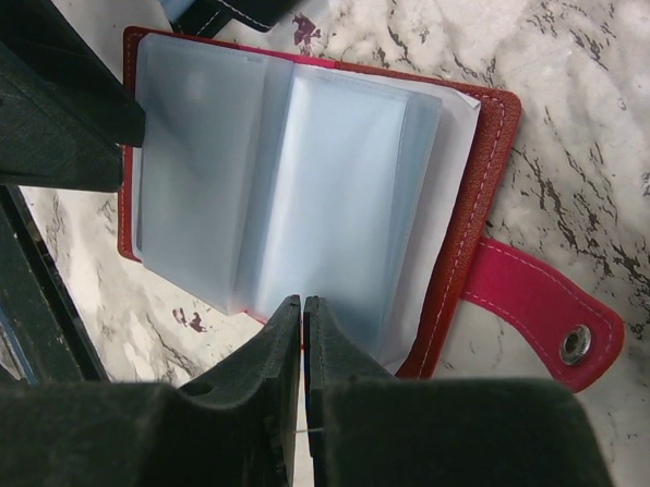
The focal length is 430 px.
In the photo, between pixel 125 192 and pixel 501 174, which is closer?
pixel 501 174

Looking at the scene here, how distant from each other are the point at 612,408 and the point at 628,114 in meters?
0.082

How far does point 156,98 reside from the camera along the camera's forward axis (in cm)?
16.7

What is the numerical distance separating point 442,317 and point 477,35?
0.085 m

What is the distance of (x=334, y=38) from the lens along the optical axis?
0.142 meters

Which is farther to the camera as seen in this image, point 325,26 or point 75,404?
point 325,26

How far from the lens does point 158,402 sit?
0.033m

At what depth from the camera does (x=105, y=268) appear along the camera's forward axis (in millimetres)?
231

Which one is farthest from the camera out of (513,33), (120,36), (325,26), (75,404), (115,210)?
(115,210)

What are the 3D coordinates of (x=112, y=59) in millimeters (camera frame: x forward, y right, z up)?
(195, -97, 85)

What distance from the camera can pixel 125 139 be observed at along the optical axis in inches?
6.68

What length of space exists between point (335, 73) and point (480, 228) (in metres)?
0.065

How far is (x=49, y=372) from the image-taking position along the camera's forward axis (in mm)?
288

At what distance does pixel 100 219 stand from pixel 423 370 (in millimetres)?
180

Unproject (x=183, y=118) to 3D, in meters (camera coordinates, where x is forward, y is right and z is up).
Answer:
(0.161, -0.053, 0.047)

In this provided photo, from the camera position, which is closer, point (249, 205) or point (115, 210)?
point (249, 205)

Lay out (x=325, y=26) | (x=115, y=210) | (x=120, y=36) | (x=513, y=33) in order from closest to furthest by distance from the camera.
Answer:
(x=513, y=33) < (x=325, y=26) < (x=120, y=36) < (x=115, y=210)

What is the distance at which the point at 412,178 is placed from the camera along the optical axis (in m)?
0.120

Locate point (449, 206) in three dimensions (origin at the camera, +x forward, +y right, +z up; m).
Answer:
(0.125, 0.036, 0.011)

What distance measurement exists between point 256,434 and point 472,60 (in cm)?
11.6

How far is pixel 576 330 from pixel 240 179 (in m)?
0.112

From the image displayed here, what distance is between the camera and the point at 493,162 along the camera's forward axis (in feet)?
0.390

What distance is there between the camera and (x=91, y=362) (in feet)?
0.888
